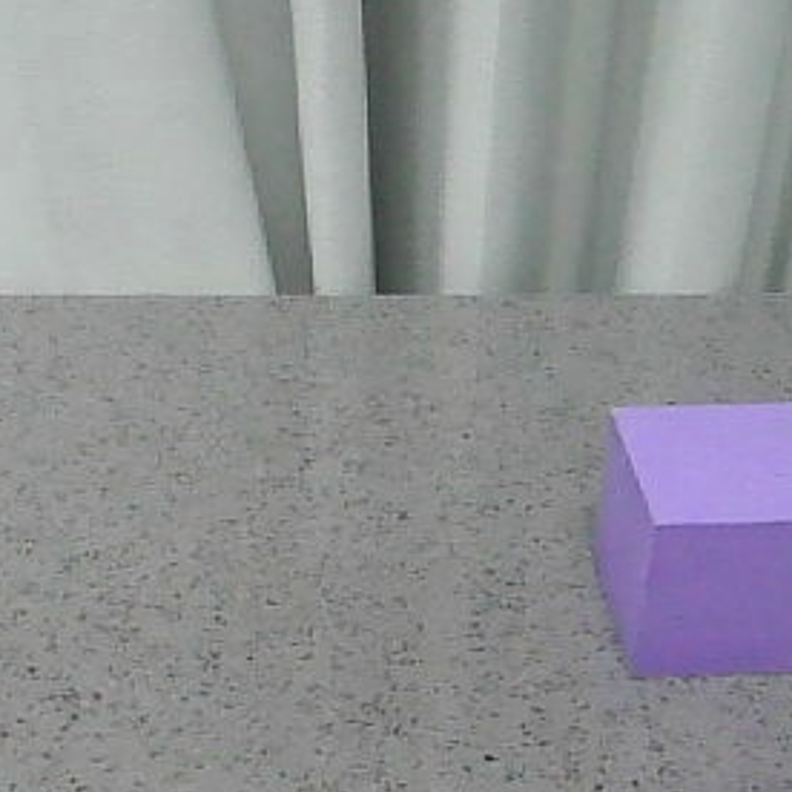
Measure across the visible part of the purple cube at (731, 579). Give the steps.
Real span ≈ 8.2 cm
Opposite edges: (725, 407), (735, 674)
Apparent span = √((735 - 725)² + (674 - 407)²) = 267 px
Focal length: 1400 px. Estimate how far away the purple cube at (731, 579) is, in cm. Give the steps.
Distance = focal length × real span / apparent span = 1400 × 8.2 / 267 = 43.0 cm
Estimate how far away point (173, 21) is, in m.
0.560
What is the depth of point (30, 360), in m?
0.575
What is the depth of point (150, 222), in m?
0.605
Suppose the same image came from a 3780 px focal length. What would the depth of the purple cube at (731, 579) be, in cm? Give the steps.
Distance = focal length × real span / apparent span = 3780 × 8.2 / 267 = 116.1 cm
